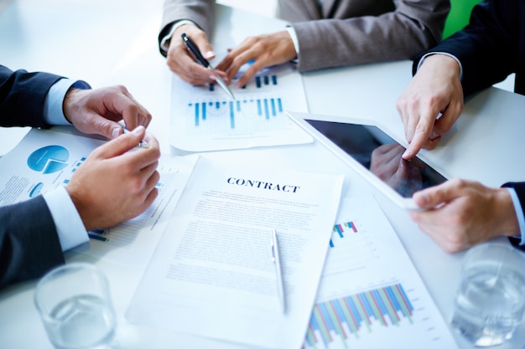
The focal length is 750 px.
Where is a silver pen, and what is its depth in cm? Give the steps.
Position in the image: (278, 270)
Endpoints: (273, 228), (283, 313)
Size in pixels = √((283 − 273)² + (313 − 228)²) = 86 px
True size ≈ 10.2 cm
Distance = focal length × true size / size in pixels = 750 × 10.2 / 86 = 89.0 cm
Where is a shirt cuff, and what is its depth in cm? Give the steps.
Position in the image: (65, 218)
Endpoints: (54, 189), (76, 245)
Size in pixels = √((76 − 54)² + (245 − 189)²) = 60 px
True size ≈ 7.4 cm
Distance = focal length × true size / size in pixels = 750 × 7.4 / 60 = 92.5 cm
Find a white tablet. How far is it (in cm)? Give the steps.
Position in the image: (371, 154)
Endpoints: (288, 112), (425, 187)
Size in pixels = √((425 − 288)² + (187 − 112)²) = 156 px
True size ≈ 21.1 cm
Distance = focal length × true size / size in pixels = 750 × 21.1 / 156 = 101.4 cm
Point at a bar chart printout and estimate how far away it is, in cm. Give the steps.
Position in the image: (238, 115)
Endpoints: (171, 123), (305, 103)
Size in pixels = √((305 − 171)² + (123 − 103)²) = 135 px
True size ≈ 21.2 cm
Distance = focal length × true size / size in pixels = 750 × 21.2 / 135 = 117.8 cm
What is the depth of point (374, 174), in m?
0.946
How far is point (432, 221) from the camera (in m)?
0.916
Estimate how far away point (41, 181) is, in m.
1.004
